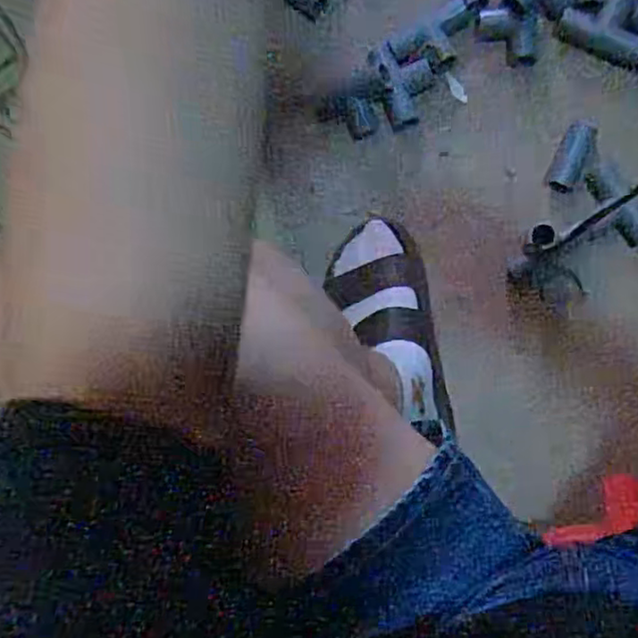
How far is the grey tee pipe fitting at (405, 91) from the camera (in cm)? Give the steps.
Endpoints: (387, 42), (415, 123)
Real size ≈ 9.3 cm
Size in the image = √((415 - 387)² + (123 - 42)²) = 86 px
Focal length ≈ 650 px
Depth = focal length × real size / size in the image = 650 × 9.3 / 86 = 70.3 cm
